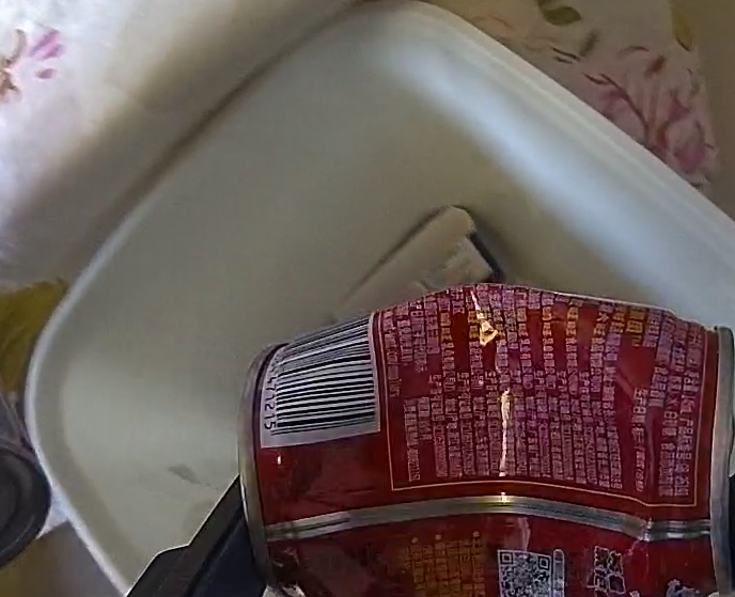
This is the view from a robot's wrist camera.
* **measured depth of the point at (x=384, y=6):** 21 cm
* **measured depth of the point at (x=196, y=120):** 21 cm
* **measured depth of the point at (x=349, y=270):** 37 cm
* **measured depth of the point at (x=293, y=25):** 19 cm
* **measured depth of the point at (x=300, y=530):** 10 cm
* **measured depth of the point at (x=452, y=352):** 10 cm
